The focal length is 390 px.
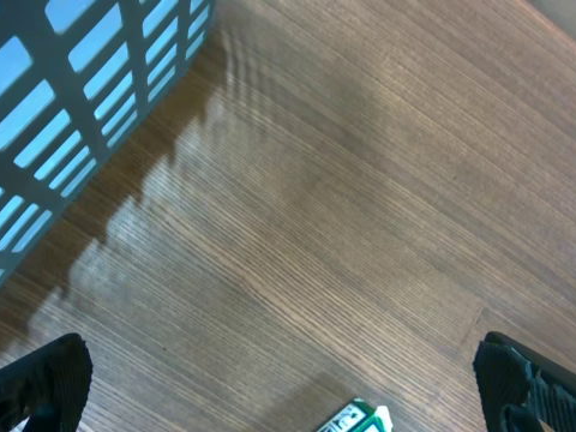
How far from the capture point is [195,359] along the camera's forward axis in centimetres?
25.5

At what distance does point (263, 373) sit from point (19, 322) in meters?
0.16

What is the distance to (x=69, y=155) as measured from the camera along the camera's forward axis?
17.9 centimetres

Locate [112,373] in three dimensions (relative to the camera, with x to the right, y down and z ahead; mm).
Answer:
(-111, 100, 243)

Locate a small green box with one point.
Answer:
(357, 419)

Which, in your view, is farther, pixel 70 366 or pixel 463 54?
pixel 463 54

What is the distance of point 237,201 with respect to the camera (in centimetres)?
28.1

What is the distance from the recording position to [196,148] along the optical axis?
0.928 feet

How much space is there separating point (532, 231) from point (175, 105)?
30.6 centimetres

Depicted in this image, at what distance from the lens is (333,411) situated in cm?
26.6

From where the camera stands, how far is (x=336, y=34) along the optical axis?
1.070 feet

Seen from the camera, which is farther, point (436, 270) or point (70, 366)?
point (436, 270)

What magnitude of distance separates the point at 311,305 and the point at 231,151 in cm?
12.6

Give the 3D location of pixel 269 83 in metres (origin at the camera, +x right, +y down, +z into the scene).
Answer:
(-0.015, -0.104, 0.305)

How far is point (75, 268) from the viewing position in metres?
0.25

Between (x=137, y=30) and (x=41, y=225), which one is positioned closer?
(x=137, y=30)

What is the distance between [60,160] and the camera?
17.4cm

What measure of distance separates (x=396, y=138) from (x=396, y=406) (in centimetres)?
20.3
